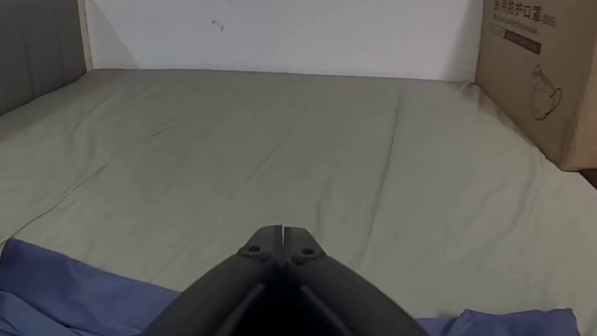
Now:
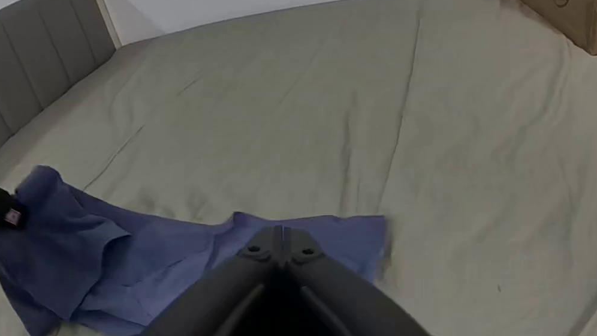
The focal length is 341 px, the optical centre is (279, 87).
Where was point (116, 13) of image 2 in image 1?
[95, 35]
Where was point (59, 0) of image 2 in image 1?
[42, 7]
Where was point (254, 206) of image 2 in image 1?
hidden
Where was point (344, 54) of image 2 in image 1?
[321, 135]
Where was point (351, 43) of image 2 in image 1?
[329, 124]
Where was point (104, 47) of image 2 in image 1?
[76, 66]
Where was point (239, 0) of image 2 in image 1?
[221, 53]
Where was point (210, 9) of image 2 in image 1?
[190, 55]
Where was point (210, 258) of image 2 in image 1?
hidden
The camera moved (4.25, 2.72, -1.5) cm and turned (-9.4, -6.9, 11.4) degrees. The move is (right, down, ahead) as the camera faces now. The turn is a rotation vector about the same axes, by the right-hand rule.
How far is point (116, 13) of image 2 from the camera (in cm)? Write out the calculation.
Same point in image 1: (95, 35)
Lens distortion: too large to triangulate
Depth by eye: about 133.7 cm
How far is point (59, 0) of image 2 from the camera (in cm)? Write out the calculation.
Same point in image 1: (42, 7)
Lens distortion: too large to triangulate
Depth by eye: about 106.1 cm
